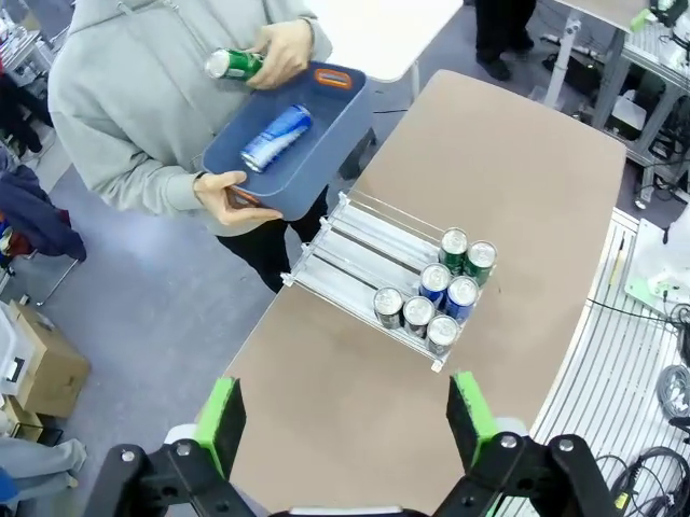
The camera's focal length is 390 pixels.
Between the desk at column 519, row 162 and the point at column 576, row 95, what's closest to the camera? Format: JSON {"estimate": "desk at column 519, row 162"}
Which one is deeper in the image, the point at column 337, row 235 or the point at column 667, row 185? Format: JSON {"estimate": "point at column 667, row 185"}
Would you say the point at column 35, row 196 is behind the point at column 543, row 85, depth-wise, from the camera's view? Format: JSON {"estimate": false}
Camera distance of the point at column 178, row 226 in centimeters? Format: JSON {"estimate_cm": 208}
